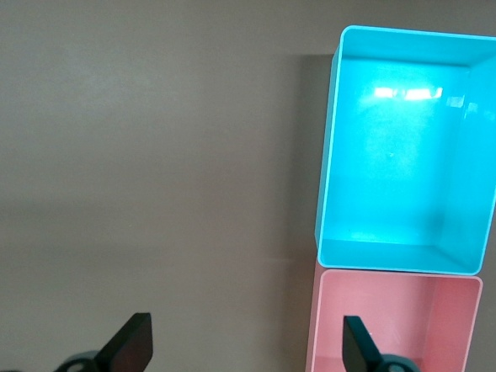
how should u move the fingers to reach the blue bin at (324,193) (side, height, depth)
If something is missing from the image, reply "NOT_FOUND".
right: 0.086 m, up: 0.039 m, forward: 0.289 m
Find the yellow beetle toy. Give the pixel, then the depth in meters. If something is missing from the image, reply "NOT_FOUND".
NOT_FOUND
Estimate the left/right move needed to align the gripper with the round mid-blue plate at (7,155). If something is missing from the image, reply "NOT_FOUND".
NOT_FOUND
